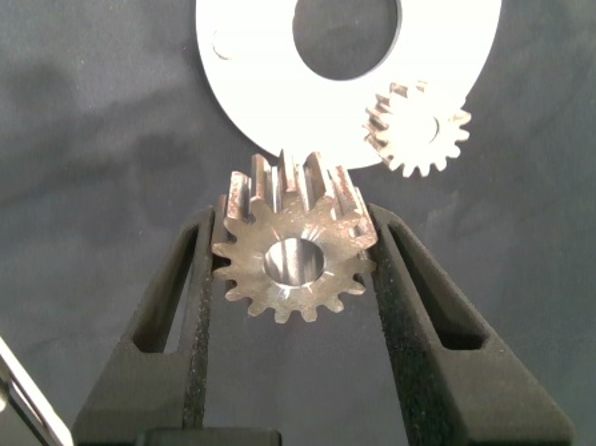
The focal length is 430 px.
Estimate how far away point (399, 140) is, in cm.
19.3
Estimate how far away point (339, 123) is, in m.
0.215
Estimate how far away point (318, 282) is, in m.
0.111
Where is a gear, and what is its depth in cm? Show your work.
Location: (294, 234)
Edges: (214, 238), (376, 238)
Size in pixels = 376 - 214 = 162 px
True size: about 3.9 cm
Depth = focal length * true size / size in pixels = 430 * 3.9 / 162 = 10.4 cm
